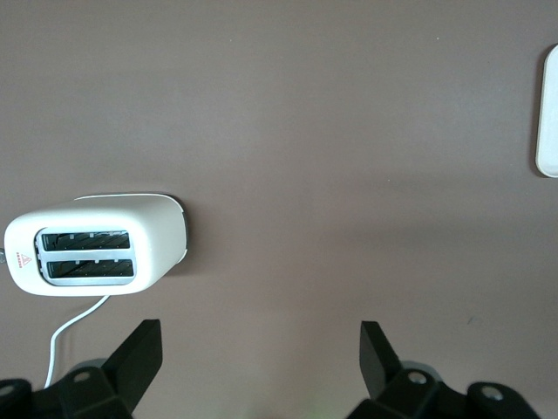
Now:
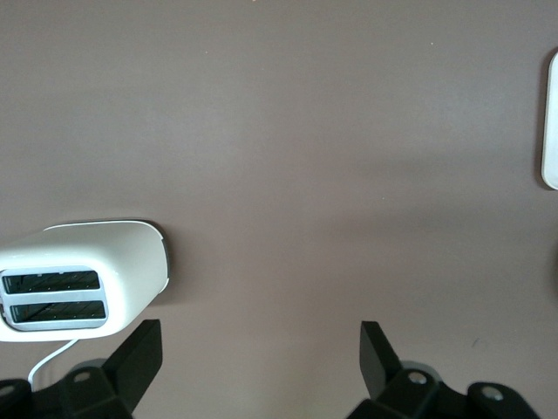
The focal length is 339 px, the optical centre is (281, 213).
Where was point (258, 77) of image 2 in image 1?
[277, 65]
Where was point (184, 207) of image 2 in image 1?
[204, 183]
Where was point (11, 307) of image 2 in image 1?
[48, 263]
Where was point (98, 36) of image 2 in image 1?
[133, 23]
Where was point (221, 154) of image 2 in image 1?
[241, 134]
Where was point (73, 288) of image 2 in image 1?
[105, 247]
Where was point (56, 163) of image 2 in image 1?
[87, 139]
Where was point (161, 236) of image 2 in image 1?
[182, 210]
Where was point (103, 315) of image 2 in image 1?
[131, 273]
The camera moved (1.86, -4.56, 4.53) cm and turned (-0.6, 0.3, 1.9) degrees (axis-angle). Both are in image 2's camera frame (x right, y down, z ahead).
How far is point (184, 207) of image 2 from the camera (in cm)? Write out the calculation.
In image 1: (204, 183)
Lens distortion: small
Without the rotation = (204, 183) rotated by (0.6, -0.3, -1.9) degrees = (201, 182)
Shift in y = 182 - 207 = -25 px
Pixels from centre = 182 - 213 = -31 px
Depth = (focal length · move down - pixels from centre · move ahead) / shift = (339 · (-4.56) - (-31) · 4.53) / (-25) = (-1545.84 - (-140.43)) / (-25) = -1405.41 / (-25) = 56.2 cm
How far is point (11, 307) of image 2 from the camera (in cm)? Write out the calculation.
In image 1: (48, 263)
Lens distortion: small
Without the rotation = (48, 263) rotated by (0.6, -0.3, -1.9) degrees = (47, 267)
Shift in y = 267 - 307 = -40 px
Pixels from centre = 267 - 213 = 54 px
Depth = (focal length · move down - pixels from centre · move ahead) / shift = (339 · (-4.56) - 54 · 4.53) / (-40) = (-1545.84 - 244.62) / (-40) = -1790.46 / (-40) = 44.8 cm
